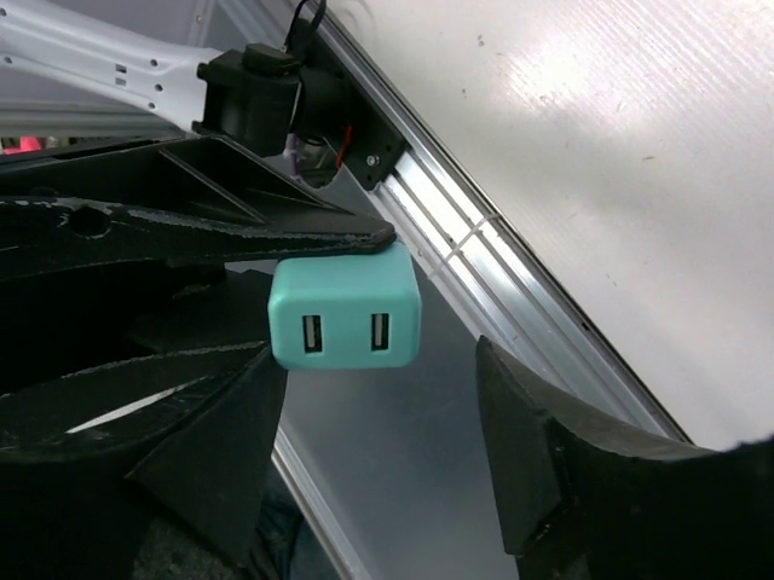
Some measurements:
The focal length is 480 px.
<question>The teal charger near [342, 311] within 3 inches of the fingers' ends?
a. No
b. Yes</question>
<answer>b</answer>
